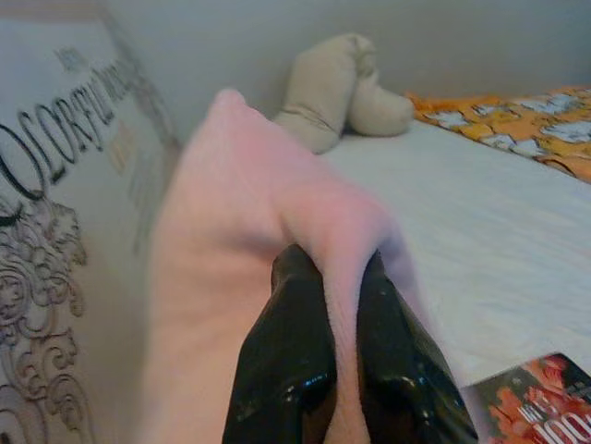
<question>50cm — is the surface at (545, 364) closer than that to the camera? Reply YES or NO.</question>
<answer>YES</answer>
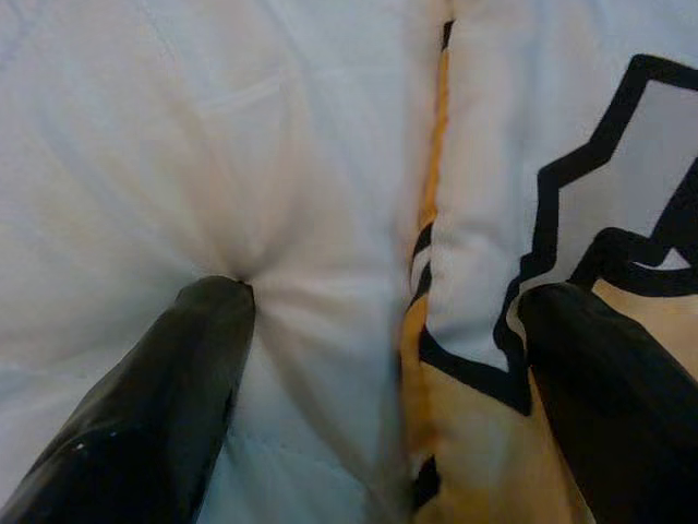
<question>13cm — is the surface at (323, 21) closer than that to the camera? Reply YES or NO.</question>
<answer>YES</answer>
